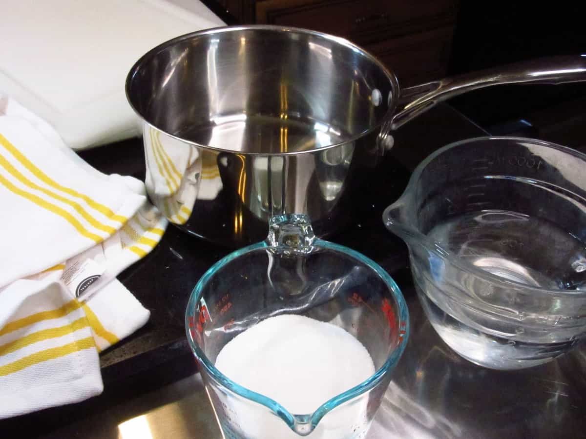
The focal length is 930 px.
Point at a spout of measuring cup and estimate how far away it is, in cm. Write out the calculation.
Location: (402, 220)
Edges: (392, 203), (413, 242)
Apparent size = √((413 − 392)² + (242 − 203)²) = 44 px
Physical size ≈ 2.7 cm
Distance from the camera = focal length × physical size / apparent size = 930 × 2.7 / 44 = 57.1 cm
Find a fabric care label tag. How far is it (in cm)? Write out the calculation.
Location: (81, 276)
Edges: (67, 286), (99, 264)
Apparent size = √((99 − 67)² + (286 − 264)²) = 39 px
Physical size ≈ 2.6 cm
Distance from the camera = focal length × physical size / apparent size = 930 × 2.6 / 39 = 62.0 cm
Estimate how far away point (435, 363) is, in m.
0.622
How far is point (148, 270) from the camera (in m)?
0.659
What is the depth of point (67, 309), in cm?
59.0
